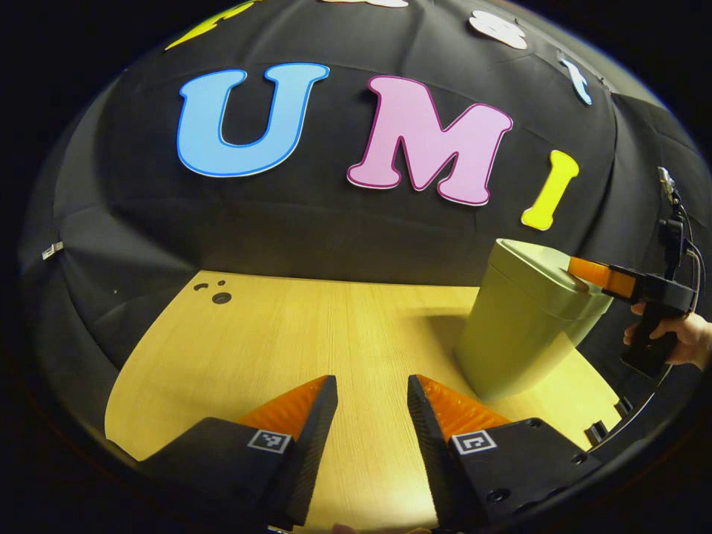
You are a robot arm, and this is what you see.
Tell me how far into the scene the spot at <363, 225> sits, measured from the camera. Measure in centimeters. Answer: It's roughly 55 centimeters from the lens.
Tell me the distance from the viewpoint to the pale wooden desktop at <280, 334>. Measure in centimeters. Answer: It's roughly 46 centimeters from the lens.
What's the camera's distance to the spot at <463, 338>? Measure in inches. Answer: 16 inches from the camera.
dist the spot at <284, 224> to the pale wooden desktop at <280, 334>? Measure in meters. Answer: I'd say 0.28 meters.
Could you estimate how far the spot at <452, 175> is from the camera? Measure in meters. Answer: Its depth is about 0.47 meters.
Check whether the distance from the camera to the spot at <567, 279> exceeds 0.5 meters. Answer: No
